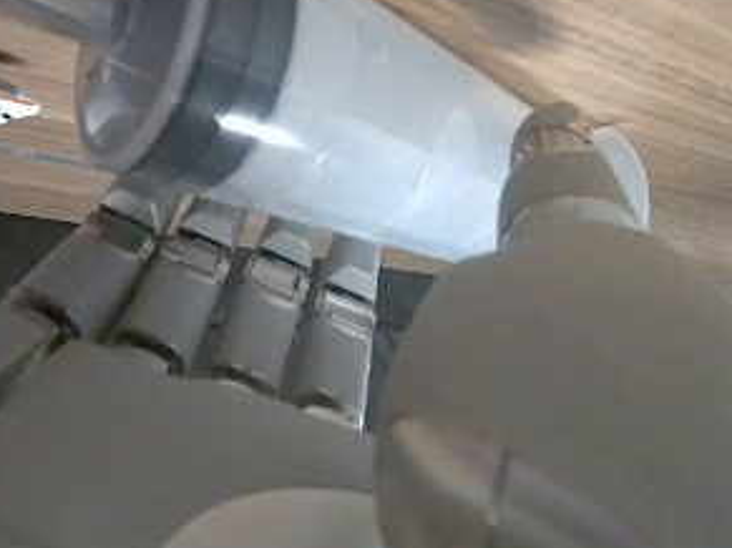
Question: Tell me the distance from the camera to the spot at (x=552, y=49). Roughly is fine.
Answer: approx. 15 cm

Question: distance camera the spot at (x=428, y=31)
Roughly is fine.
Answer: approx. 14 cm

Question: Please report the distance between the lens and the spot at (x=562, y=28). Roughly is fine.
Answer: approx. 14 cm

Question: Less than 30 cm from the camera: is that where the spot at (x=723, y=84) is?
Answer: yes

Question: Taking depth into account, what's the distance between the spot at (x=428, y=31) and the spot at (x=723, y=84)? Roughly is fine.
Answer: approx. 8 cm

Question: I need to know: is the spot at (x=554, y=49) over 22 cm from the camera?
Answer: no

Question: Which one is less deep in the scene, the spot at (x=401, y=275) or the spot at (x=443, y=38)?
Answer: the spot at (x=443, y=38)

